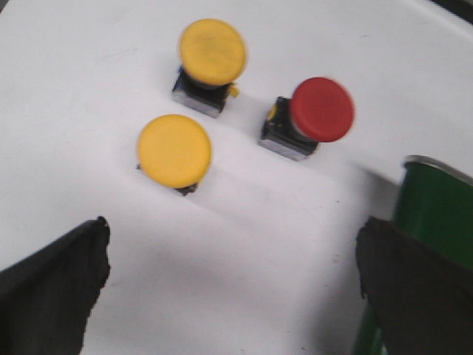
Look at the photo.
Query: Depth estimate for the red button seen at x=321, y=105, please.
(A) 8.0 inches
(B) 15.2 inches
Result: (A)
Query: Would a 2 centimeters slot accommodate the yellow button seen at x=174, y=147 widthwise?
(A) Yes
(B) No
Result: (B)
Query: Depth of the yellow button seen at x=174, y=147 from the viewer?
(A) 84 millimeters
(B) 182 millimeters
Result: (B)
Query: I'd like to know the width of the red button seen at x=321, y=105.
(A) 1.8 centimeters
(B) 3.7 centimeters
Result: (B)
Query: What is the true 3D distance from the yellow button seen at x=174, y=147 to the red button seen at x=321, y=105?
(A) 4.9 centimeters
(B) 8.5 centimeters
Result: (B)
